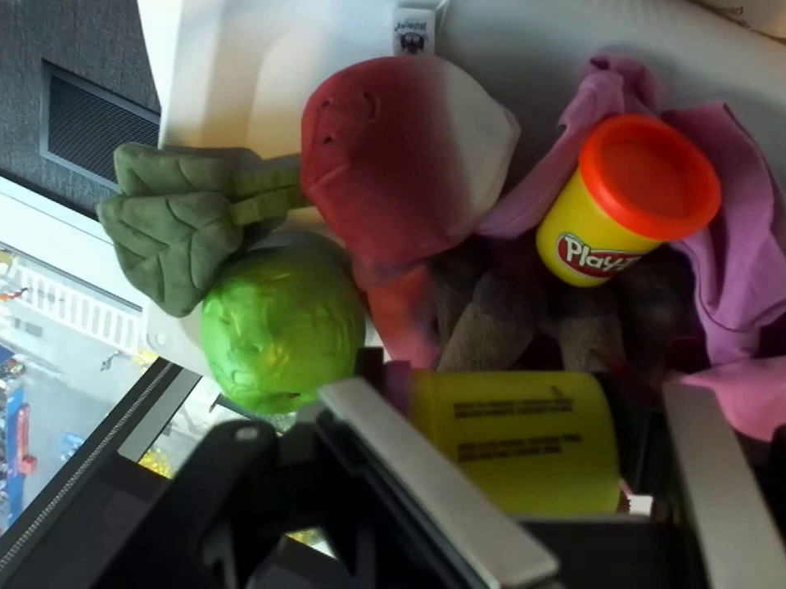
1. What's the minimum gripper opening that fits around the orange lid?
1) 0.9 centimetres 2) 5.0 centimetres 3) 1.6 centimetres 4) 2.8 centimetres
2) 5.0 centimetres
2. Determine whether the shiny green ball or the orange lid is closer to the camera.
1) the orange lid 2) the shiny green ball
1) the orange lid
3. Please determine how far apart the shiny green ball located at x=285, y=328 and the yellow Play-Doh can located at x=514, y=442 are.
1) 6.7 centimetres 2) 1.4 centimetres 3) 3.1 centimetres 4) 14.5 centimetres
4) 14.5 centimetres
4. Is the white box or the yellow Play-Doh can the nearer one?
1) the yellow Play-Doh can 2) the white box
1) the yellow Play-Doh can
